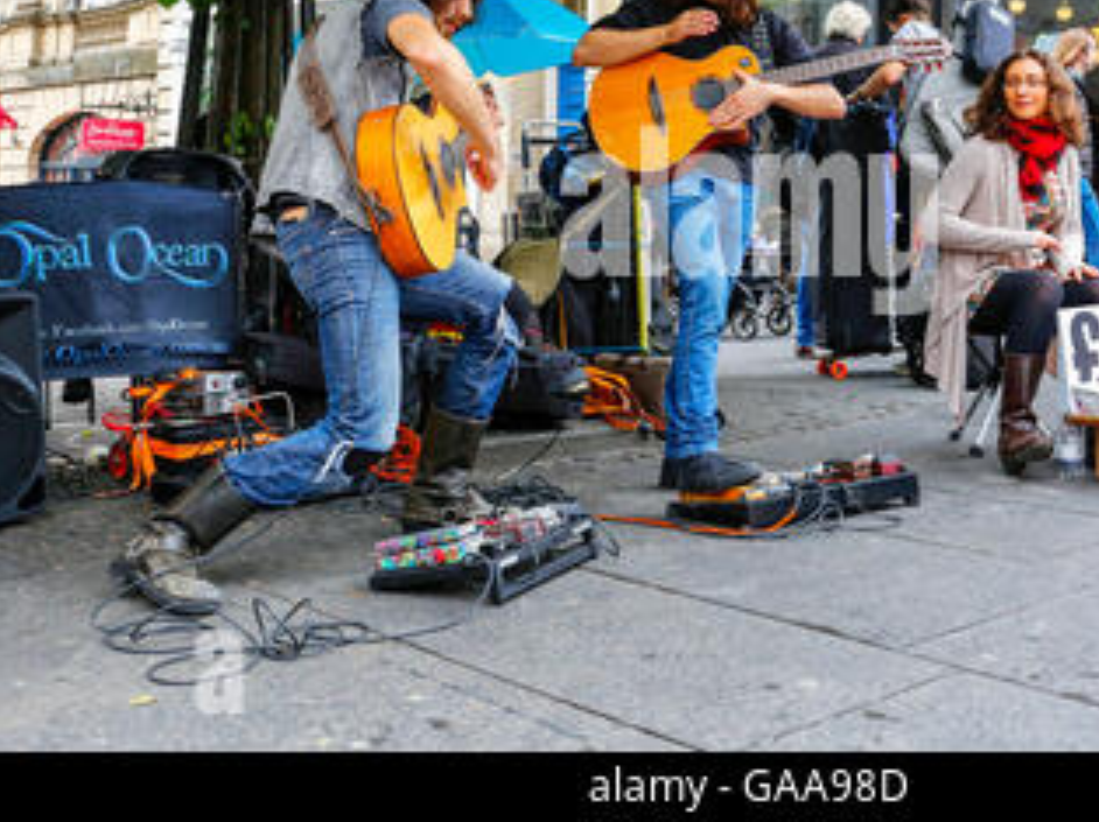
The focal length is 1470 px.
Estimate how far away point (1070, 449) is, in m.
5.336
